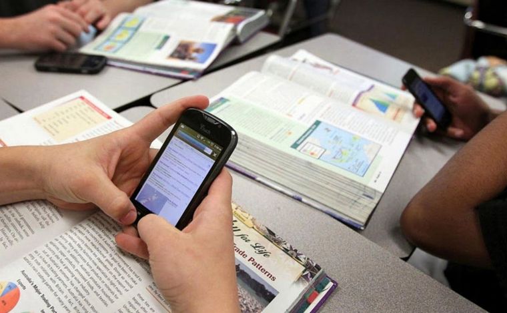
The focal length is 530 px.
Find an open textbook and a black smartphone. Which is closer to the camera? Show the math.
Open textbook: pixel (317, 132), depth ≈ 65.0 cm
Black smartphone: pixel (185, 167), depth ≈ 49.8 cm
Compare the depths: 49.8 < 65.0
Closer: black smartphone
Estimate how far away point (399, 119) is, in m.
0.71
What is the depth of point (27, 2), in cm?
94.7
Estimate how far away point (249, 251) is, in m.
0.50
